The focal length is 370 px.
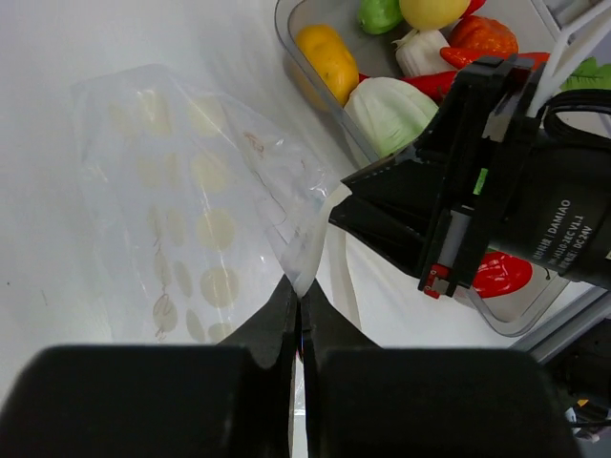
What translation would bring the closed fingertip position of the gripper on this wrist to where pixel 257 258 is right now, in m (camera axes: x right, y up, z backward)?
(-0.051, -0.008, -0.251)

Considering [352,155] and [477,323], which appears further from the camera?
[477,323]

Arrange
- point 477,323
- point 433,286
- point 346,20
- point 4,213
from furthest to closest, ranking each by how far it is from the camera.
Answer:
1. point 477,323
2. point 346,20
3. point 4,213
4. point 433,286

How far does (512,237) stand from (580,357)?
503mm

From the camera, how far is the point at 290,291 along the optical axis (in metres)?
0.12

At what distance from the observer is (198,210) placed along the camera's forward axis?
15.46 inches

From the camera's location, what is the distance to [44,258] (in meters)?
0.34

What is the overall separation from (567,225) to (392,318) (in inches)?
12.86

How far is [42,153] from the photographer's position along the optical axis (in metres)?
0.34

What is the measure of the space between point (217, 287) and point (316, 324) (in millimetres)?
313

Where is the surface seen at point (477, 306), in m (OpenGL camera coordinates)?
(0.179, -0.078, -0.389)

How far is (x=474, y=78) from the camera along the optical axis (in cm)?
13.6

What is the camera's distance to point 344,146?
1.433 ft

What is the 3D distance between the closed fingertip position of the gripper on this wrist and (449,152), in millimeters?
83

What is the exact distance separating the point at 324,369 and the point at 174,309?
36.7 centimetres

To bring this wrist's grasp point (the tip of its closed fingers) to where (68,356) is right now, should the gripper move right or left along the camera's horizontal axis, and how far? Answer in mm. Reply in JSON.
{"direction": "left", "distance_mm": 20}

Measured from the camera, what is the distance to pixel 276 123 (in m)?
0.41

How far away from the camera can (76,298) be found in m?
0.35

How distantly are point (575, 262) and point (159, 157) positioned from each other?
36.2 centimetres

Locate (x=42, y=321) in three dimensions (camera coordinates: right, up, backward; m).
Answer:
(-0.244, -0.082, -0.339)

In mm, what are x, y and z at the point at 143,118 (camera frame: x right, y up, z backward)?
(-167, 116, -378)

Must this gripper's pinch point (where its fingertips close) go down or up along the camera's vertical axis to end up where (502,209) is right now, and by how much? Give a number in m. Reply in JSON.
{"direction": "up", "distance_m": 0.028}

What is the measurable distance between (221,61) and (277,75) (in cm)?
6.1

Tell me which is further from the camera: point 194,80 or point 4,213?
point 194,80

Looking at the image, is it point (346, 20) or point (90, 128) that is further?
point (346, 20)

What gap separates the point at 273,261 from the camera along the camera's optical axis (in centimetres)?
40.2

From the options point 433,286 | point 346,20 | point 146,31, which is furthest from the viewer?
point 346,20
